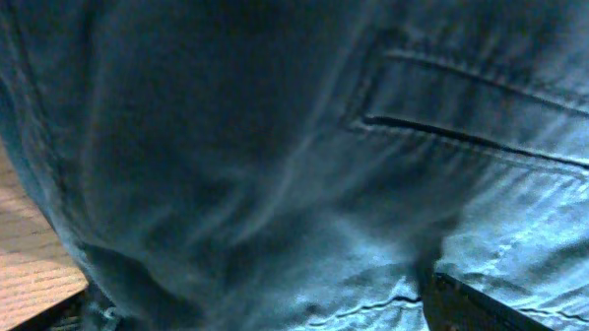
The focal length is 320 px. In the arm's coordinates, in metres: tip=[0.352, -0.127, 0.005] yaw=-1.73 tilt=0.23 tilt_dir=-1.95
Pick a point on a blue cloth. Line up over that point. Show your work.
Blue cloth: at (284, 177)
Going straight down, the gripper lands at: (271, 283)
Offset right in the picture: about 0.003 m
Offset up in the picture: about 0.037 m
Picture right, in the arm's axes = (cos(yaw), sin(yaw)) = (cos(-1.73), sin(-1.73)) = (-0.159, -0.987)
Picture up, in the arm's axes = (-sin(yaw), cos(yaw)) = (0.987, -0.159)
Move = offset right * picture right + offset up * picture up = 0.003 * (-0.159, -0.987) + 0.037 * (0.987, -0.159) = (0.036, -0.009) m
New position = tip + move = (0.352, -0.127) + (0.036, -0.009) = (0.388, -0.136) m
Length of the move = sqrt(0.036^2 + (-0.009)^2) = 0.037 m
Lined up already (within 0.02 m)? 0.037 >= 0.02, so no
